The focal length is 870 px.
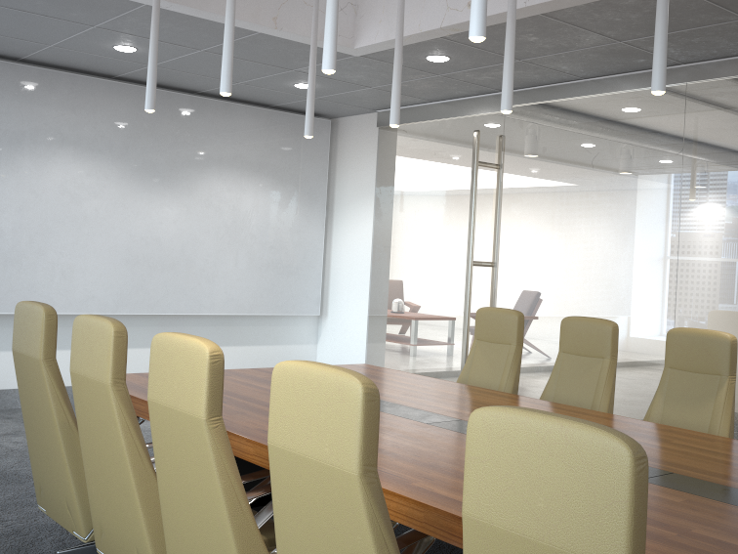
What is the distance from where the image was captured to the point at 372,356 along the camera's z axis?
10317mm

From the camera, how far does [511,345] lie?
21.0 feet

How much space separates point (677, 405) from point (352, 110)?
244 inches

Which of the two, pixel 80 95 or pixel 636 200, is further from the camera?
pixel 80 95

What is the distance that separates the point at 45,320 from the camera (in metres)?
4.11

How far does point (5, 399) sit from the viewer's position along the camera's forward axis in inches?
342

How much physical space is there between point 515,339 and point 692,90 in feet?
9.02

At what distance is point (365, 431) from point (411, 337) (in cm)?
754

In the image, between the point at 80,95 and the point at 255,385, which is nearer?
the point at 255,385

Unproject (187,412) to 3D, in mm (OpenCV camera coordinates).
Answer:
(-623, 466, 2986)

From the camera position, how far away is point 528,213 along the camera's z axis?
857 centimetres

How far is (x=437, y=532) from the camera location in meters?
2.92

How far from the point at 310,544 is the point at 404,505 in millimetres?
589

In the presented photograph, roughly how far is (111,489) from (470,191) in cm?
614

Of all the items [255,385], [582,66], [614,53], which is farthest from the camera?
[582,66]

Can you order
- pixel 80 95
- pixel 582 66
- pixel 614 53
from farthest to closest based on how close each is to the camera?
pixel 80 95 → pixel 582 66 → pixel 614 53

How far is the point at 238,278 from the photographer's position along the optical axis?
10.2m

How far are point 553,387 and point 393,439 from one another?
2299 millimetres

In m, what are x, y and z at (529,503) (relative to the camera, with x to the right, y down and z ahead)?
(0.34, 0.47, 1.85)

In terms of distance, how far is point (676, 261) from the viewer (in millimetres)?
7346

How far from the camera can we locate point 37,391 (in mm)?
4238

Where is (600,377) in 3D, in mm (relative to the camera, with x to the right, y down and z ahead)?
(1522, 659, 5750)

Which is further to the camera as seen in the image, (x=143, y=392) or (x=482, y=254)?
(x=482, y=254)
